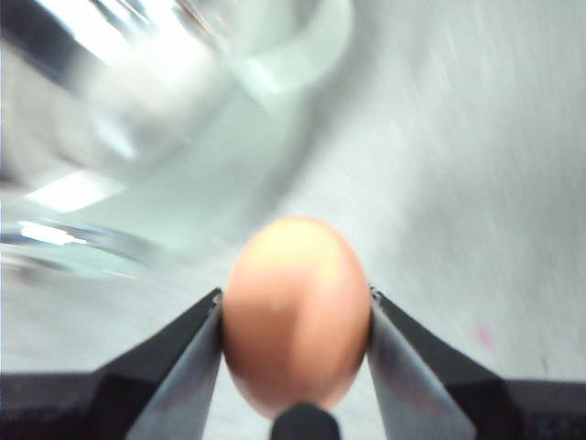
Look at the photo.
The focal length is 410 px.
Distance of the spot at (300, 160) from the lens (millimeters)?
299 mm
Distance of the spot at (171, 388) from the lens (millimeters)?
84 mm
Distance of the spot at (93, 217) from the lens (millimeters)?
179 mm
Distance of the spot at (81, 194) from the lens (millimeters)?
164 mm
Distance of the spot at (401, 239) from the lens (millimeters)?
277 mm
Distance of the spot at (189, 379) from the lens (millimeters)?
93 mm
